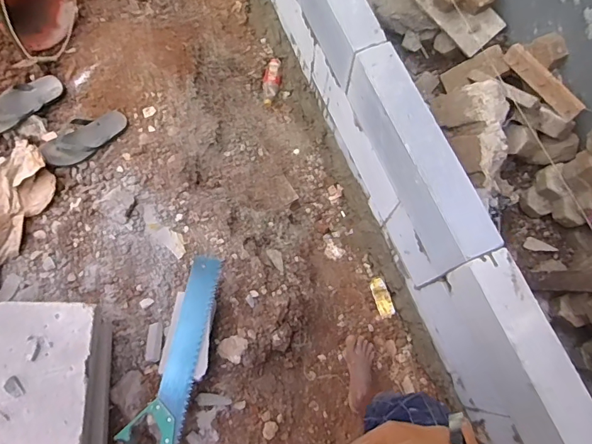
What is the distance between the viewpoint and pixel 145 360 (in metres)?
1.165

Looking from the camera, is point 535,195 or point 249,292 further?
point 535,195

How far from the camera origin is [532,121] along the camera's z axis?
143.2cm

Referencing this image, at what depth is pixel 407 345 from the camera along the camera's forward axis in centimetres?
152.3

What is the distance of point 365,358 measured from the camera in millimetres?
1438

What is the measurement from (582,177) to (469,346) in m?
0.645

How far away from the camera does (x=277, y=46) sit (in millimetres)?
1812

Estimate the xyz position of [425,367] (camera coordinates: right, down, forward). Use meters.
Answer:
(0.445, 0.499, 1.491)

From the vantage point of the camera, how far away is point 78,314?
37.62 inches

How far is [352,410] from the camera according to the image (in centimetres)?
139.3

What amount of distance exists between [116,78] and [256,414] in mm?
1150

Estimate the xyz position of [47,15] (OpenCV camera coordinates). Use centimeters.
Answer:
(-85.9, -71.4, 150.4)

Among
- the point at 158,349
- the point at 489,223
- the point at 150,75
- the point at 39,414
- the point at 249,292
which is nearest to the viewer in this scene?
the point at 39,414

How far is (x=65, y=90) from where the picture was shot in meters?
1.429

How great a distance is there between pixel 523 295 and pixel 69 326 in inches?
39.72

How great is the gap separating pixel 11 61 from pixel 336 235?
127.0cm

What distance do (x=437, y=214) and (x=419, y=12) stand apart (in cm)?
97.0

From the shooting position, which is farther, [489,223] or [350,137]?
[350,137]

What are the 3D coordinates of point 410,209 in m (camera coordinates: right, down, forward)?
(0.322, -0.035, 1.222)

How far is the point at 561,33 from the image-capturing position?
143.0 centimetres

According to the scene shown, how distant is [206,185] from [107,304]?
1.551 feet

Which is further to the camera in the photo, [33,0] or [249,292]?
[33,0]

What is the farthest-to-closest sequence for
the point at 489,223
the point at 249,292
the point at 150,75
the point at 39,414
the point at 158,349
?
the point at 150,75 > the point at 249,292 > the point at 158,349 > the point at 489,223 > the point at 39,414
